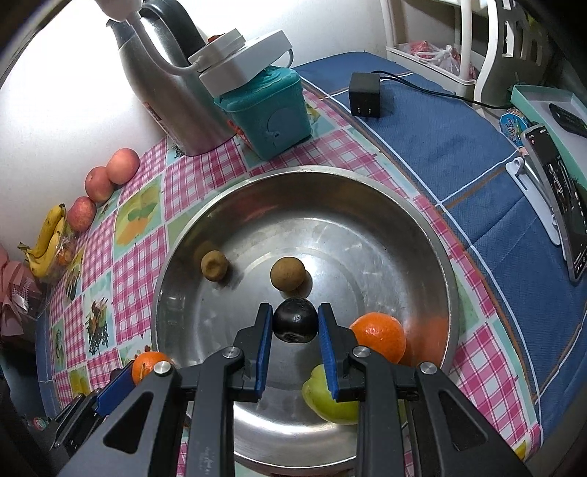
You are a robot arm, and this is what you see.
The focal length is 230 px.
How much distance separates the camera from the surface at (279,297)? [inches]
Roughly 6.8 inches
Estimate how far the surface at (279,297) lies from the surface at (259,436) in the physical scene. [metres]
Roughly 0.112 metres
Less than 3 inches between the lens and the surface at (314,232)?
No
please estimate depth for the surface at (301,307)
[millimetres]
Roughly 118 millimetres
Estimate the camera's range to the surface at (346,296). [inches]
Roughly 6.3 inches
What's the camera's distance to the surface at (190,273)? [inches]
Roughly 7.4 inches
